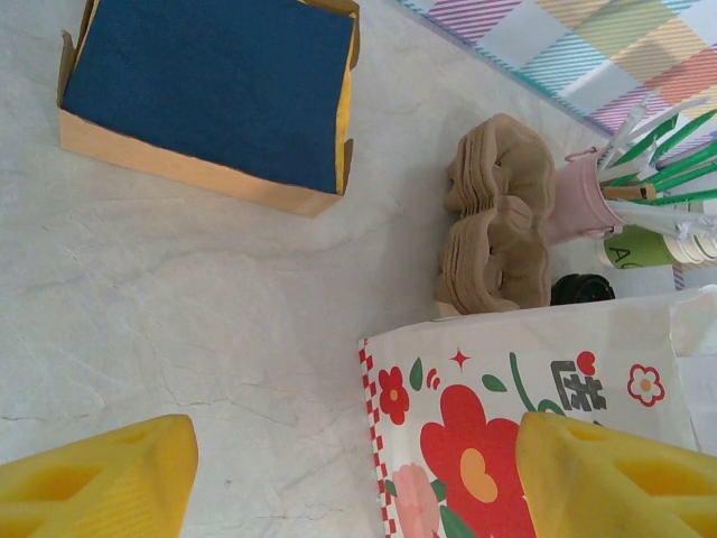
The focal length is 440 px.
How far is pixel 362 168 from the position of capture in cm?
45.3

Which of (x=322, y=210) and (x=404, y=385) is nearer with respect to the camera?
(x=404, y=385)

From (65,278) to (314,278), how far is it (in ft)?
0.62

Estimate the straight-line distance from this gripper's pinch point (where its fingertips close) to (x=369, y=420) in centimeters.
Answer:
31.8

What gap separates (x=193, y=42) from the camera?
347 millimetres

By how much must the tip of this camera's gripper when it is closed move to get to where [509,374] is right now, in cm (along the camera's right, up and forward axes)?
(9.1, -2.6, 16.5)

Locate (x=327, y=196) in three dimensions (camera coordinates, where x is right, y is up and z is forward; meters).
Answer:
(-0.020, 0.061, 0.363)

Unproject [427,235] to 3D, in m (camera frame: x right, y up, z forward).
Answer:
(0.082, 0.038, 0.480)

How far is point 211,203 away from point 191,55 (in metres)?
0.12

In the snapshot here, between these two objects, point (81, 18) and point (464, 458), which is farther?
point (81, 18)

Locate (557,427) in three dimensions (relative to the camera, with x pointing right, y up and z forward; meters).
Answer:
(0.037, -0.029, 0.080)

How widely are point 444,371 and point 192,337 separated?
0.19 m

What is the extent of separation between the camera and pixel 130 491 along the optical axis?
6.8 cm

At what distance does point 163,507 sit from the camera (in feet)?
0.26

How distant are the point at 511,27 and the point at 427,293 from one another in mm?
399

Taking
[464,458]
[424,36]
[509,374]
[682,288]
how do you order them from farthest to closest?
[682,288]
[424,36]
[464,458]
[509,374]

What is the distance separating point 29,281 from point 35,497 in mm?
277

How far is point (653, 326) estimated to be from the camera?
185 millimetres

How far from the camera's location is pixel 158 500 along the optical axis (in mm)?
77

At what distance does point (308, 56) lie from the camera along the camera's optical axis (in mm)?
401

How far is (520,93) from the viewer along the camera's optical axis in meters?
0.63

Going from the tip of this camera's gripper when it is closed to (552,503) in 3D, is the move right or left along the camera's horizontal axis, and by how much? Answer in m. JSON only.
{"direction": "right", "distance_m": 0.035}

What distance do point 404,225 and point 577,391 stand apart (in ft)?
0.90

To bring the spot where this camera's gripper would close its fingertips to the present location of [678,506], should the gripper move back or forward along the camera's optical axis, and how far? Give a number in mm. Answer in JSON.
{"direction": "back", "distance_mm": 35}

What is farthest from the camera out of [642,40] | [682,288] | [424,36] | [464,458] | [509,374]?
[682,288]

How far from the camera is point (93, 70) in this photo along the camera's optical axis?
30.5cm

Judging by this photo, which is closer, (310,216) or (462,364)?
(462,364)
